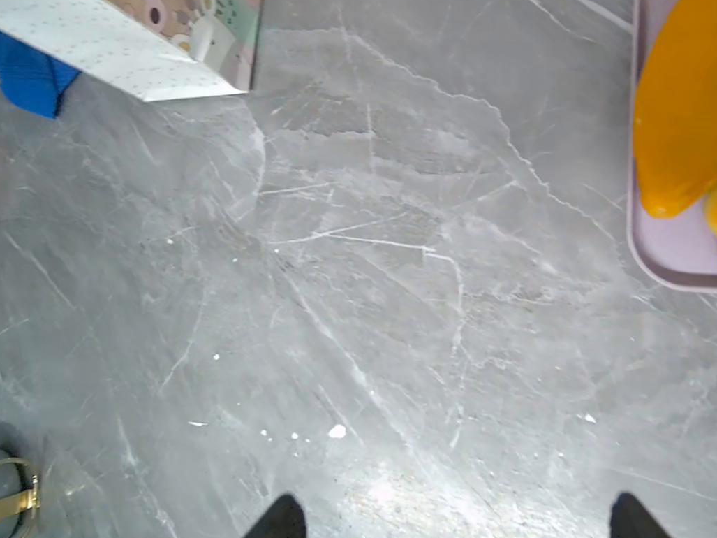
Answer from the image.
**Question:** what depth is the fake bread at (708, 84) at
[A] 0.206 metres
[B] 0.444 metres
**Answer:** A

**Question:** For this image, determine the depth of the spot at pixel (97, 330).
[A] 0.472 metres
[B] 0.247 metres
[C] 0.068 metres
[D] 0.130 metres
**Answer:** A

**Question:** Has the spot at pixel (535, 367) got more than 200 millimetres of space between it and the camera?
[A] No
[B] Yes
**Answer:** B

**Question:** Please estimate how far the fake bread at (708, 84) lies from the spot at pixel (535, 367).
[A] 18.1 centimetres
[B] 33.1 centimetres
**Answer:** A

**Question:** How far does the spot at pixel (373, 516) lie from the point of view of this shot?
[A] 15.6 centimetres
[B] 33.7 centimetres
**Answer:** B

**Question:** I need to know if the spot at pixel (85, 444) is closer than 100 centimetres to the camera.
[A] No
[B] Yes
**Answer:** B

